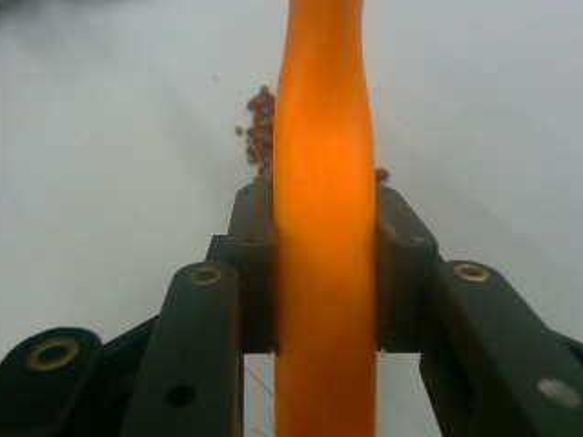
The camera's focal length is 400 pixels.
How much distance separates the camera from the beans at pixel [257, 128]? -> About 22.7 cm
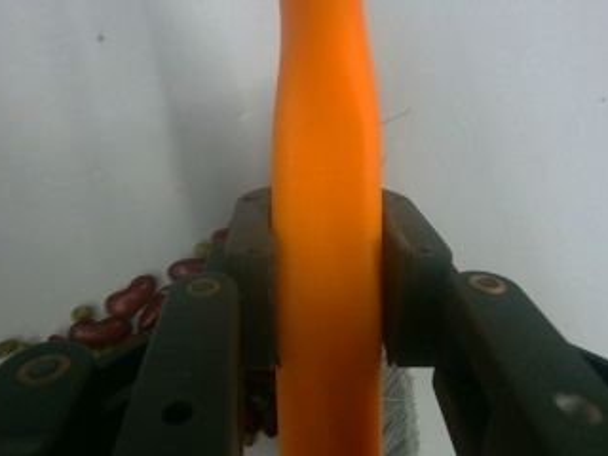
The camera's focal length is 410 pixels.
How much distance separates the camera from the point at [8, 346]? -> About 11.0 cm
